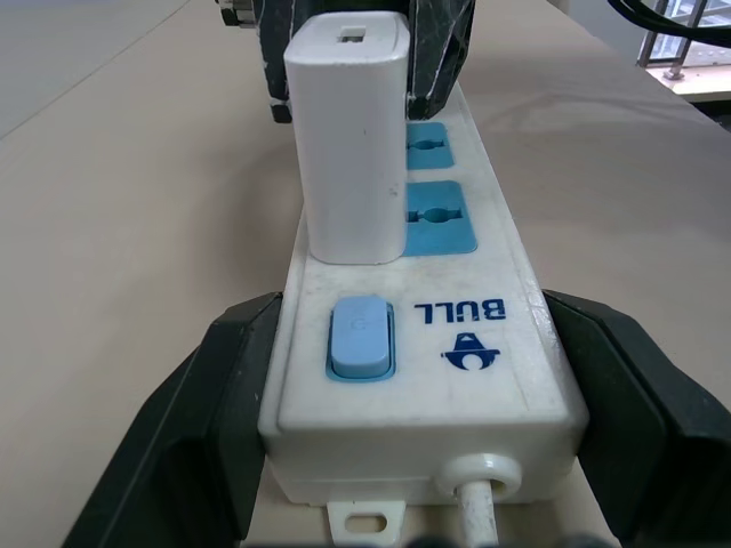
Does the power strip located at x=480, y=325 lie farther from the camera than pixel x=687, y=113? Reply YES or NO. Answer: NO
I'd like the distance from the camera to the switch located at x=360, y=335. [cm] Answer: roughly 8.4 cm
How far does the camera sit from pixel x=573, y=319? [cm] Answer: roughly 8.3 cm
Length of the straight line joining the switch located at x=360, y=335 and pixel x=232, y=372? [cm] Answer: roughly 2.5 cm
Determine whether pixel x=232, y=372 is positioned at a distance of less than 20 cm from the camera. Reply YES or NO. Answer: YES
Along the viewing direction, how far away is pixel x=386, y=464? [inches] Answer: roughly 3.2 in
